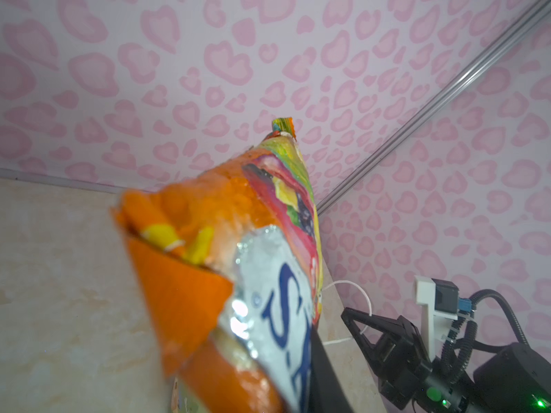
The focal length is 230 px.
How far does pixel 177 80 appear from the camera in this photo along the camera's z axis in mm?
461

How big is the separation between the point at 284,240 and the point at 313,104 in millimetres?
578

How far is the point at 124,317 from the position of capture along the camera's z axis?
0.433m

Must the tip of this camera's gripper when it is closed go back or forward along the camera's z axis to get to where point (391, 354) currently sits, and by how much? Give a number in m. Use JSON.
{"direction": "forward", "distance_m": 0.192}

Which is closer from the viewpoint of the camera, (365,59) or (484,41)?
(365,59)

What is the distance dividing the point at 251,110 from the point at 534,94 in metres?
0.696

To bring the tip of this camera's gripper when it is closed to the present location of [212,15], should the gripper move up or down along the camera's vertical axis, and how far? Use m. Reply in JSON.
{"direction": "up", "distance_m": 0.354}

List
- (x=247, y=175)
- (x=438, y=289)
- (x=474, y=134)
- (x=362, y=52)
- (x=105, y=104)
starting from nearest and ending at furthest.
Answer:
(x=247, y=175), (x=438, y=289), (x=105, y=104), (x=362, y=52), (x=474, y=134)

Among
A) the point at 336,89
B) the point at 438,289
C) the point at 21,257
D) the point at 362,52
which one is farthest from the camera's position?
the point at 336,89

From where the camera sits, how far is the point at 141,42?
0.401 meters

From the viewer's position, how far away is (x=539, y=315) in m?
0.503

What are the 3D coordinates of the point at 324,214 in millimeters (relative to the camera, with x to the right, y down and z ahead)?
(219, 35, 1013)

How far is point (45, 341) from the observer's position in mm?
363

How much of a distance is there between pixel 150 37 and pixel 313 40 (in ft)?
0.989

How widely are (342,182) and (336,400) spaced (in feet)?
2.904

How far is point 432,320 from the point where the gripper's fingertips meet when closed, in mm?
269

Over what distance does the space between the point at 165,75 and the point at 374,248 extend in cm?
77.9

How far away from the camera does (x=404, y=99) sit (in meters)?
0.657

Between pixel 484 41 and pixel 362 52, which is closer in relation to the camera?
pixel 362 52

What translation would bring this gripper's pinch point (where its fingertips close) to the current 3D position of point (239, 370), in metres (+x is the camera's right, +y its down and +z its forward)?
(-0.014, -0.012, -0.038)

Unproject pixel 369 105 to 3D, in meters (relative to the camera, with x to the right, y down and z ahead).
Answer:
(0.266, -0.267, 0.639)

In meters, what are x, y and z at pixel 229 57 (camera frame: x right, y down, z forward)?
(-0.088, -0.272, 0.455)

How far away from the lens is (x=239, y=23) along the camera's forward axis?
41.5 cm

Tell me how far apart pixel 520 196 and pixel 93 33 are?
940 mm

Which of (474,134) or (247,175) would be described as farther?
(474,134)

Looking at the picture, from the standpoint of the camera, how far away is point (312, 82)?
53.9 centimetres

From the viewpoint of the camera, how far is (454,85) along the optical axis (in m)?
0.645
